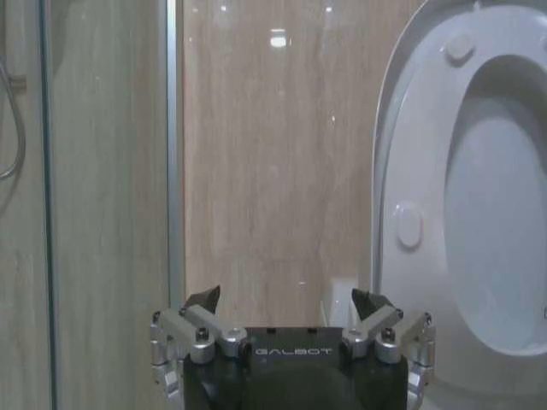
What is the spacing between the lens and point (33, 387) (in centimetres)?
75.8

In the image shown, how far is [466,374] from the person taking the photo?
0.391 metres

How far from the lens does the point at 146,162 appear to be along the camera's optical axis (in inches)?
28.49

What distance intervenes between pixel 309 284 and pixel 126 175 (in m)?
0.533

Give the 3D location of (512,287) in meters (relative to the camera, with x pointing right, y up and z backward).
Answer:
(0.367, -0.087, -0.425)

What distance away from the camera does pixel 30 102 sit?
29.64 inches

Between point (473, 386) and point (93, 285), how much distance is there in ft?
2.810

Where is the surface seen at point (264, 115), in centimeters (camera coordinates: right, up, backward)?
(-3.0, 19.3, -74.0)

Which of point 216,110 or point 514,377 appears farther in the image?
point 216,110

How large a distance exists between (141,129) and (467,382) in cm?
79.4

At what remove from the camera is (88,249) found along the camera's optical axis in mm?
749

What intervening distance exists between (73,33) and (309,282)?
81.2 centimetres

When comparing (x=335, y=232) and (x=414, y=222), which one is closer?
(x=414, y=222)

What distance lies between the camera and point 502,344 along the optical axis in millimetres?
397

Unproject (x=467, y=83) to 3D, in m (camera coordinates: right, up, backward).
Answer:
(0.285, 0.144, -0.406)

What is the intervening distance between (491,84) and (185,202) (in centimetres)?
66.8

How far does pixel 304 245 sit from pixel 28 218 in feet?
2.494

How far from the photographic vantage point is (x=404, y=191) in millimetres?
396

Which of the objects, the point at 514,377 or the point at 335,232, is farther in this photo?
the point at 335,232

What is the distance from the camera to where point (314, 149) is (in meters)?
0.734

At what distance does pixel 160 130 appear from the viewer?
0.724 meters
